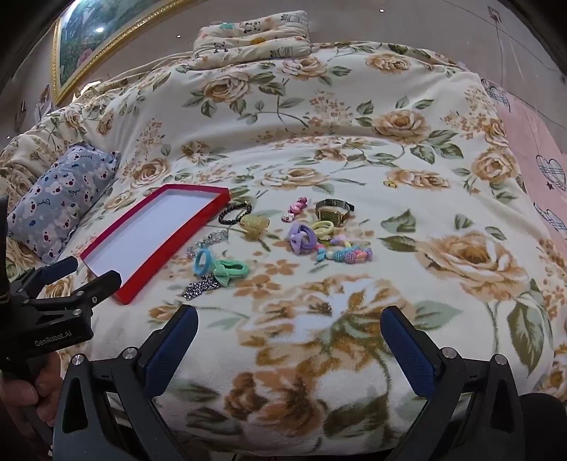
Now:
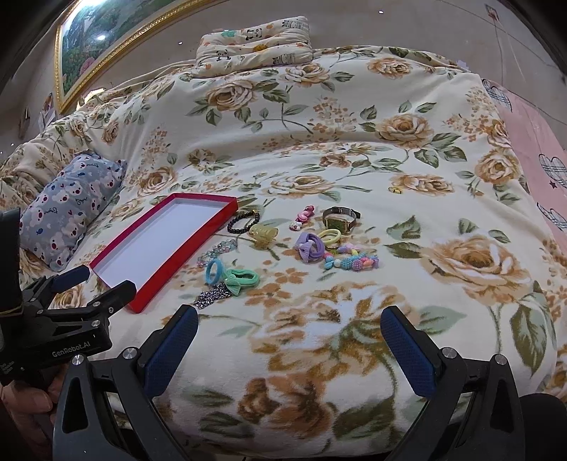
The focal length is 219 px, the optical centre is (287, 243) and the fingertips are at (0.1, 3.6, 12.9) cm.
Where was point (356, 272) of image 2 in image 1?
[349, 265]
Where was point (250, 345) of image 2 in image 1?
[238, 338]
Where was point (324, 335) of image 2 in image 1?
[315, 329]
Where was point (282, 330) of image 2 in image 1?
[271, 323]
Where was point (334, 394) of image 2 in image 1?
[325, 390]
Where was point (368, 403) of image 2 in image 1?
[361, 400]
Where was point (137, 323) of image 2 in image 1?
[125, 314]
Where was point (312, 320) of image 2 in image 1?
[303, 312]
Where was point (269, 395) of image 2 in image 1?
[257, 391]
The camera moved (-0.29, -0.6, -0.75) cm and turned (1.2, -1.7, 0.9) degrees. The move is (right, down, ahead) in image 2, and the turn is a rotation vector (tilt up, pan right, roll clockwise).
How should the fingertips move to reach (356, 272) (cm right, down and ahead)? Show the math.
In image 1: (349, 265)
Lens distortion: small
With the camera's turn undone = (349, 265) rotated by (-1.2, 1.7, -0.9) degrees = (357, 269)
Shift in y = 269 - 272 = -3 px, too small to triangulate
Depth by eye ≈ 24.8 cm
Right of the camera ≈ 8.1 cm
Down from the camera ≈ 3.5 cm
From the fingertips = (right, down, depth) - fingertips = (8.1, 3.5, 24.8) - (0.1, 3.6, 12.9) = (8.0, -0.1, 11.9) cm
Between the fingers? no
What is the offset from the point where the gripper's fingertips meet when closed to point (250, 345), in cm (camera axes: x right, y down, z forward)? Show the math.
In image 1: (238, 338)
Lens distortion: small
With the camera's turn undone = (238, 338) rotated by (-1.2, 1.7, -0.9) degrees = (246, 344)
Shift in x = 246 - 250 = -4 px, too small to triangulate
Depth by eye ≈ 18.6 cm
Right of the camera ≈ -3.4 cm
Down from the camera ≈ 9.5 cm
From the fingertips = (right, down, depth) - fingertips = (-3.4, 9.5, 18.6) - (0.1, 3.6, 12.9) = (-3.5, 5.9, 5.7) cm
Between the fingers? no
